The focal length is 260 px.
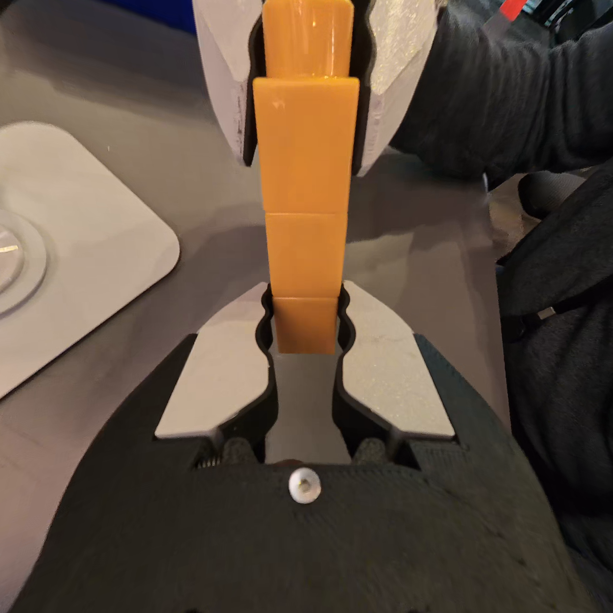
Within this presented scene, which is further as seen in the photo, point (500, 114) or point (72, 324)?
point (500, 114)

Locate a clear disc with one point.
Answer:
(8, 261)

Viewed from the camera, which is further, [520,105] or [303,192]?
[520,105]

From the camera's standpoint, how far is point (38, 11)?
24.3 centimetres

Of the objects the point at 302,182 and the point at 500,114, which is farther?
the point at 500,114

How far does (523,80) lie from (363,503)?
40.6 cm

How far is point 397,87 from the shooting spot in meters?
0.081

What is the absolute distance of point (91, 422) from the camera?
0.567 feet

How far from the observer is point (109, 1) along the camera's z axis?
266 mm

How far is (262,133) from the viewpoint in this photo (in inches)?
3.07

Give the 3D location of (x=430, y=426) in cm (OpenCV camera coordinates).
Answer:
(3.0, 2.9, 6.3)

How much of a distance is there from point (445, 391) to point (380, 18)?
116 millimetres

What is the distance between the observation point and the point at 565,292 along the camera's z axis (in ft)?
0.876

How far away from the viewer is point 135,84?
253 millimetres

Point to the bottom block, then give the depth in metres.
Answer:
(305, 326), 0.122 metres

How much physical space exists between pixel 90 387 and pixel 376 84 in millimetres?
233

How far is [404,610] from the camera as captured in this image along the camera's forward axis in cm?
3.6

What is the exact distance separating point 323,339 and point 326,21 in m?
0.109

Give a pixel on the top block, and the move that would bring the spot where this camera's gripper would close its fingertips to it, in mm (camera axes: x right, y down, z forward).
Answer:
(305, 132), offset (0, -42, -65)

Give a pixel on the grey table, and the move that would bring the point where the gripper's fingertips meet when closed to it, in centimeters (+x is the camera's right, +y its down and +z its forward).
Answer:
(205,185), offset (-9.6, -10.5, 10.4)

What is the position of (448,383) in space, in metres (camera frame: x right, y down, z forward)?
(0.041, 0.022, 0.074)
